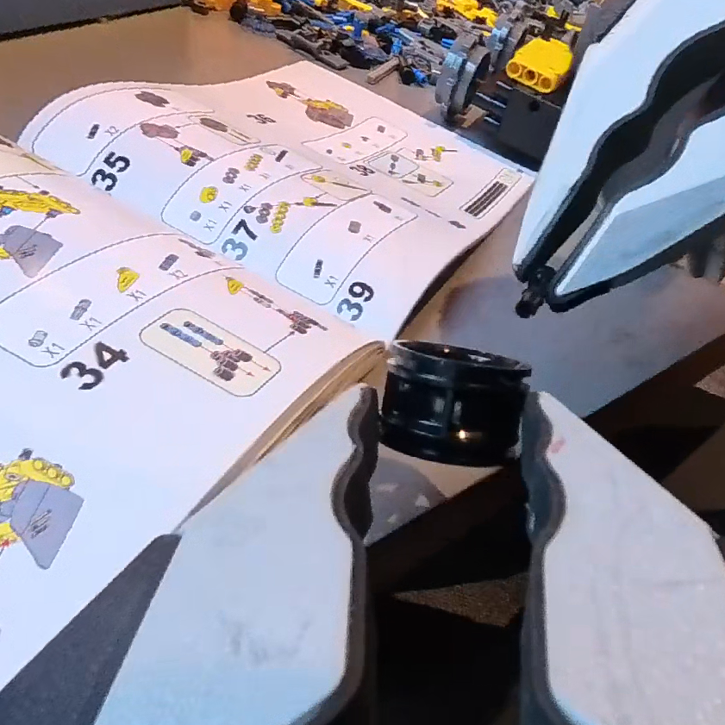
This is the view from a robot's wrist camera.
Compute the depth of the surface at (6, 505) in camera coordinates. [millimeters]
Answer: 125 millimeters
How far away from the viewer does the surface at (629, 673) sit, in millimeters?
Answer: 67 millimeters
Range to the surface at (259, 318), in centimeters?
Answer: 17.2 centimeters
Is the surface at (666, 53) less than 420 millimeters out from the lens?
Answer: yes
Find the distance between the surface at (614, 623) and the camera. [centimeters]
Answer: 7.4 centimeters
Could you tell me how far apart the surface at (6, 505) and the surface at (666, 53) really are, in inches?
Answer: 7.1 inches
